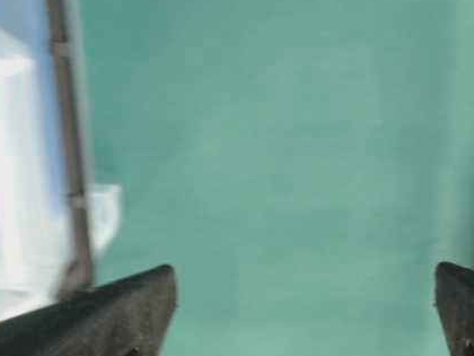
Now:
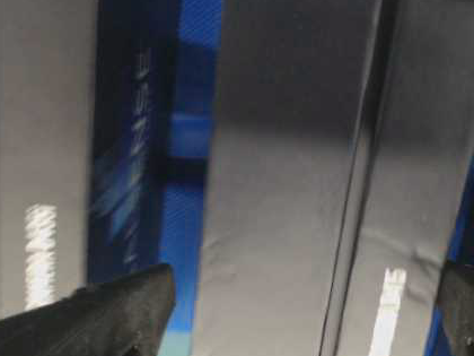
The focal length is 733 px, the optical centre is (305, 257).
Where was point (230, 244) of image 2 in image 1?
out of view
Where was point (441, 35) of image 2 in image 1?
out of view
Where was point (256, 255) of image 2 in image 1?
out of view
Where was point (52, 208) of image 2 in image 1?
out of view
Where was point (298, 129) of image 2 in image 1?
out of view
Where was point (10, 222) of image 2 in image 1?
out of view
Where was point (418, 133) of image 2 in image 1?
out of view
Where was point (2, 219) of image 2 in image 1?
out of view
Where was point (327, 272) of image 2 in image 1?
out of view
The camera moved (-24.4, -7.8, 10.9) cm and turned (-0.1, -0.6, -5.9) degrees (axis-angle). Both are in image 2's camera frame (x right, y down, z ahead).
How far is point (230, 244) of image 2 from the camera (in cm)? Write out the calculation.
Match in image 1: out of view, so can't triangulate
Depth by eye ≈ 16.0 cm
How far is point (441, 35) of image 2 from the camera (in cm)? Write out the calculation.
Match in image 1: out of view, so can't triangulate
Depth by eye ≈ 13.9 cm
